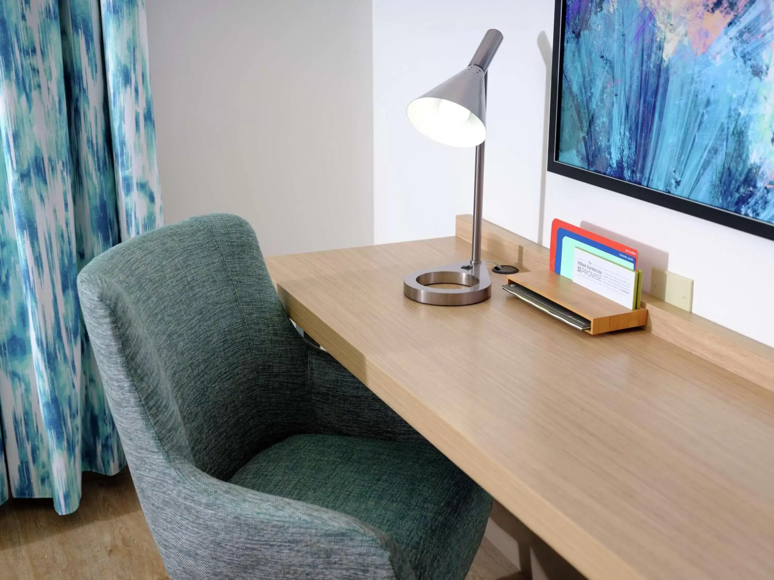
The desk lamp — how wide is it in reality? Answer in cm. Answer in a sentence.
The desk lamp measures 16 cm across.
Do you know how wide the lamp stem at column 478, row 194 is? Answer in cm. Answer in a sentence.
The width of the lamp stem at column 478, row 194 is 2 cm.
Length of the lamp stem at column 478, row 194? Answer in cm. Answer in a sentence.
Along its longest axis, the lamp stem at column 478, row 194 measures 37 cm.
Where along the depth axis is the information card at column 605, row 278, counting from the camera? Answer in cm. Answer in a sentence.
The camera is separated from the information card at column 605, row 278 by 211 cm.
